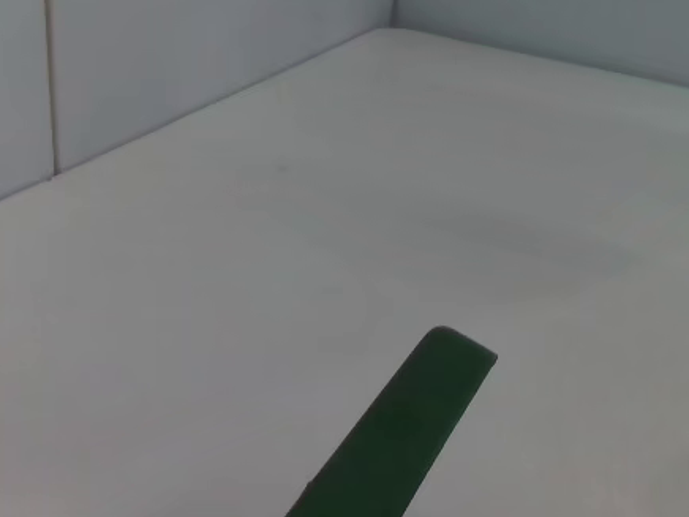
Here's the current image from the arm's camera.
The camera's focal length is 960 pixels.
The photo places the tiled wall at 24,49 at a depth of 0.41 m.
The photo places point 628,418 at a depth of 0.34 m.
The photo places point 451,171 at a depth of 0.51 m.
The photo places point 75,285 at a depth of 0.37 m.
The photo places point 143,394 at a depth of 0.32 m.
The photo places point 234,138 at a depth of 0.52 m.
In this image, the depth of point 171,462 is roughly 0.29 m.
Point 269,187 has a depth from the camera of 0.47 m.
